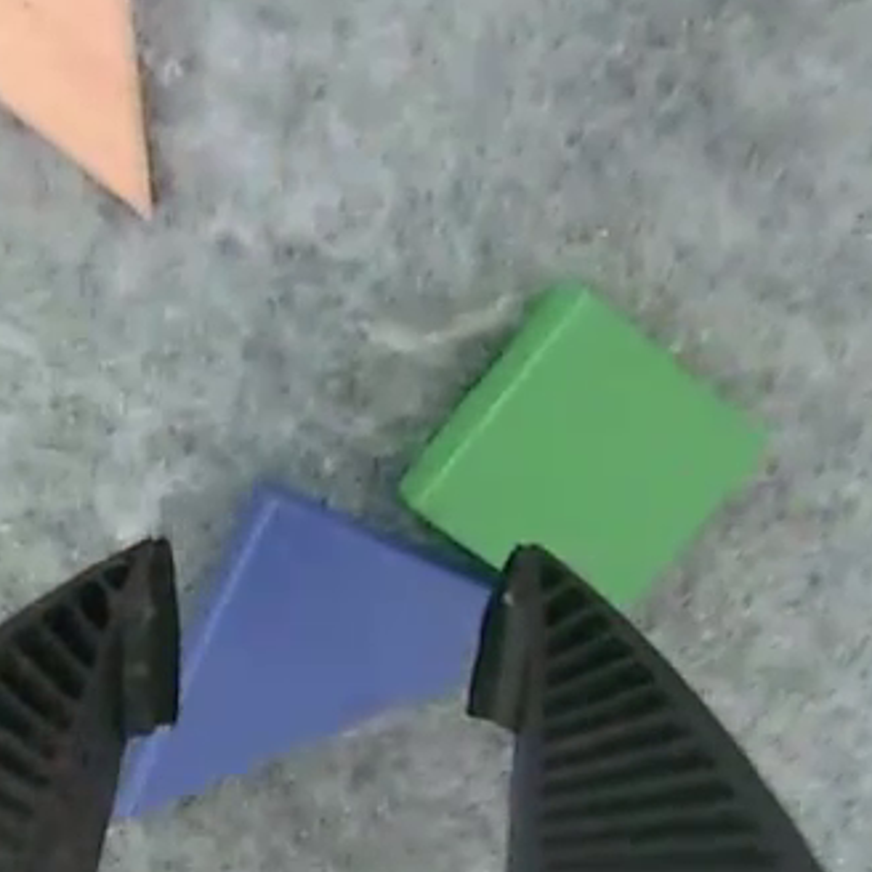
- the green square near (586,442) distance to camera (centimetres): 15
- true width of the green square near (586,442) (centimetres): 4
- distance from the green square near (586,442) to the tan triangle near (25,17) (centimetres): 9
- the tan triangle near (25,17) depth (from camera) (centimetres): 13
